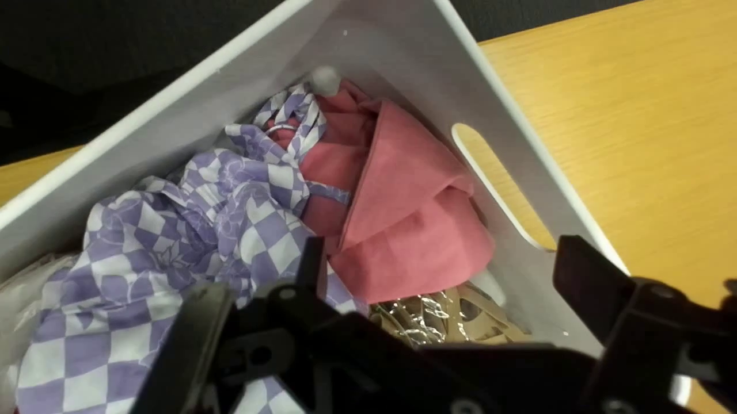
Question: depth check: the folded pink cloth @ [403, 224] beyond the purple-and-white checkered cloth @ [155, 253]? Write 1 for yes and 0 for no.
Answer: 1

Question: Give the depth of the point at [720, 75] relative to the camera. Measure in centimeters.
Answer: ~43.0 cm

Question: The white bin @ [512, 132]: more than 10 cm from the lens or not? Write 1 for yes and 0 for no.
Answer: 1

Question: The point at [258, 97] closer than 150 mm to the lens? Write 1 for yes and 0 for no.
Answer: 0

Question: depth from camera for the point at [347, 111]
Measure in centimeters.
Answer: ~31.0 cm

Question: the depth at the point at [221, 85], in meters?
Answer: ~0.191 m

